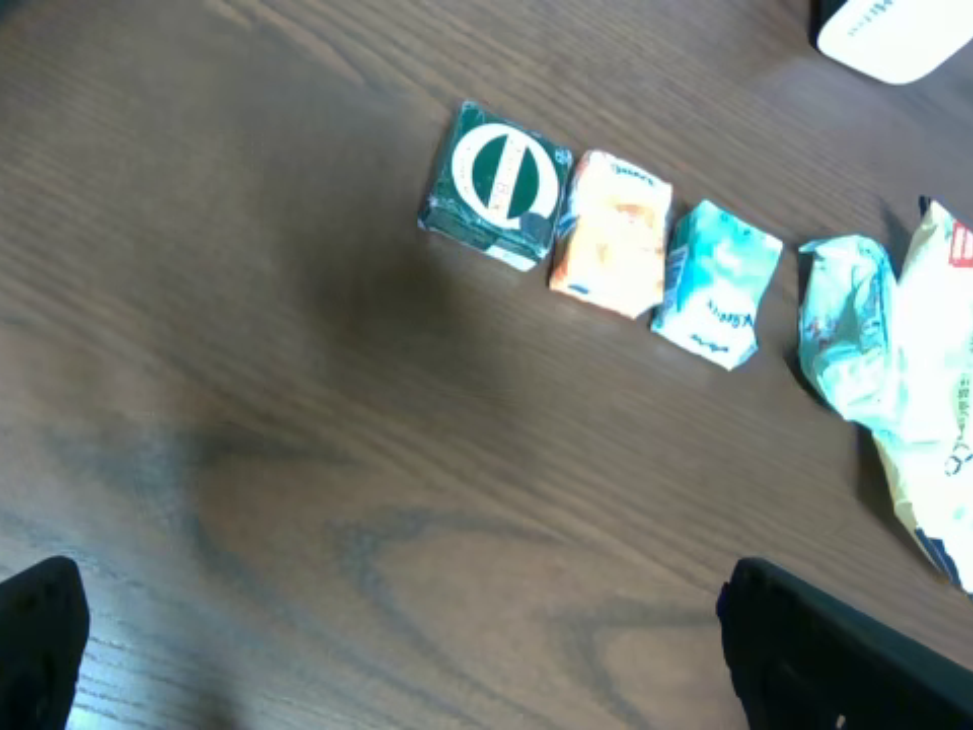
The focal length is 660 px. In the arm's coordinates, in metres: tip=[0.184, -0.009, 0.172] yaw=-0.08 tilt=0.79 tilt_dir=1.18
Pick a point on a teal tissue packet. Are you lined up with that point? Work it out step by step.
Teal tissue packet: at (724, 254)
Spot straight below the gripper: (261, 571)
Gap right in the picture ≈ 0.218 m
Gap up in the picture ≈ 0.153 m
Picture right, in the arm's axes = (cos(yaw), sin(yaw)) = (cos(-0.08), sin(-0.08)) = (0.997, -0.080)
Picture up, in the arm's axes = (-sin(yaw), cos(yaw)) = (0.080, 0.997)
Move = gap right × picture right + gap up × picture up = 0.218 × (0.997, -0.080) + 0.153 × (0.080, 0.997) = (0.230, 0.135) m
Goal = tip + move = (0.184, -0.009) + (0.230, 0.135) = (0.414, 0.126) m
Distance to move = √(0.230² + 0.135²) = 0.267 m
Lined up (within 0.02 m)? 0.267 ≥ 0.02, so no
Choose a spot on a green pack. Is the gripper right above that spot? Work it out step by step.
Green pack: at (495, 199)
Spot straight below the gripper: (261, 571)
Gap right in the picture ≈ 0.095 m
Gap up in the picture ≈ 0.167 m
Picture right, in the arm's axes = (cos(yaw), sin(yaw)) = (cos(-0.08), sin(-0.08)) = (0.997, -0.080)
Picture up, in the arm's axes = (-sin(yaw), cos(yaw)) = (0.080, 0.997)
Move = gap right × picture right + gap up × picture up = 0.095 × (0.997, -0.080) + 0.167 × (0.080, 0.997) = (0.108, 0.159) m
Goal = tip + move = (0.184, -0.009) + (0.108, 0.159) = (0.292, 0.150) m
Distance to move = √(0.108² + 0.159²) = 0.192 m
Lined up (within 0.02 m)? 0.192 ≥ 0.02, so no
